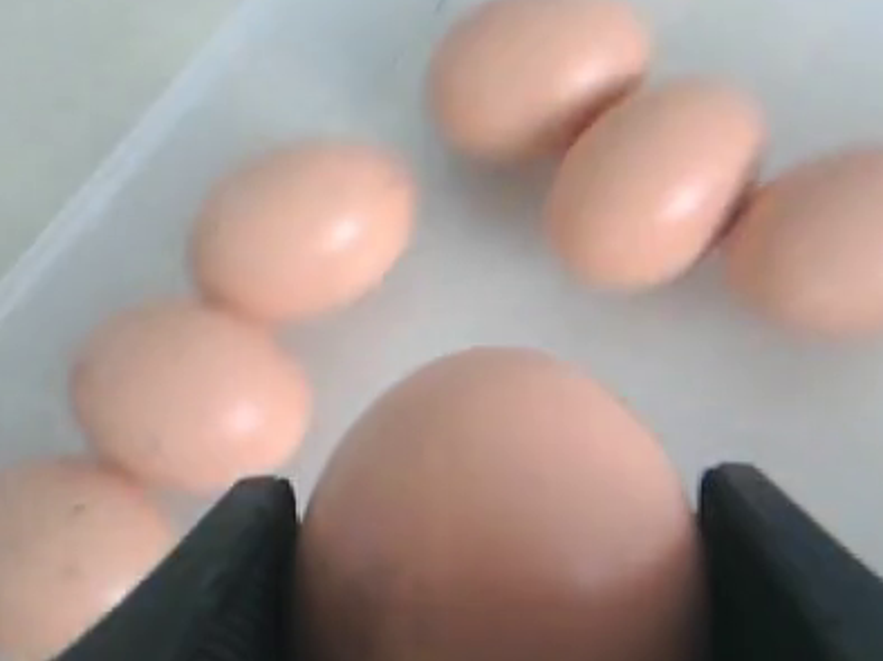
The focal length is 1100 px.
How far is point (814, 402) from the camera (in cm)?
28.3
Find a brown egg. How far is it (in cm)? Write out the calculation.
Position in the image: (500, 615)
Endpoints: (296, 588), (702, 588)
Span in the image = 702 - 296 = 406 px
Actual span ≈ 3.8 cm
Distance = focal length · actual span / span in the image = 1100 · 3.8 / 406 = 10.3 cm
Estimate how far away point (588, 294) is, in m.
0.302
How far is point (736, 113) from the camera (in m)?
0.276
